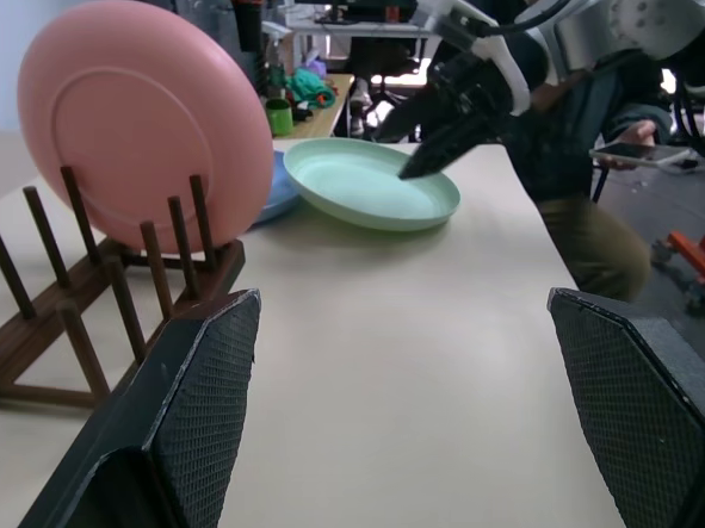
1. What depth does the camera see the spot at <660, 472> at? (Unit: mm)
65 mm
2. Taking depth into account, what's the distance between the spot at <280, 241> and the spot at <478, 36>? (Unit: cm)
22 cm
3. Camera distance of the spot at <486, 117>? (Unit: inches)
14 in
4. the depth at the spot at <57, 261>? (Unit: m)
0.32 m
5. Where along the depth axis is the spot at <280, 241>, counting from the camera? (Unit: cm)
41 cm
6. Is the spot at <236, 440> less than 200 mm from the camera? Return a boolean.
true
